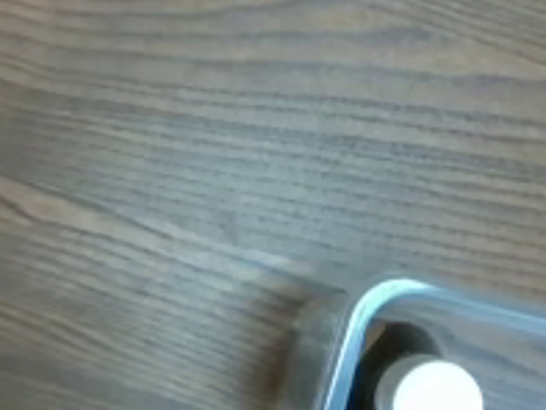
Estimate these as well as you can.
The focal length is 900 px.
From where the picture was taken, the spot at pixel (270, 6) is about 40.7 cm away.
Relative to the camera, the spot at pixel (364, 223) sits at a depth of 41.1 cm.
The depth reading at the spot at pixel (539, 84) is 43.4 cm.
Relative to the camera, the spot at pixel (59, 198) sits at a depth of 38.1 cm.
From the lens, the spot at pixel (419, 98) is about 42.0 cm away.
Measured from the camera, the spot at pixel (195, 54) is 39.8 cm away.
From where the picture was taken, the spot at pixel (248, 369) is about 39.5 cm away.
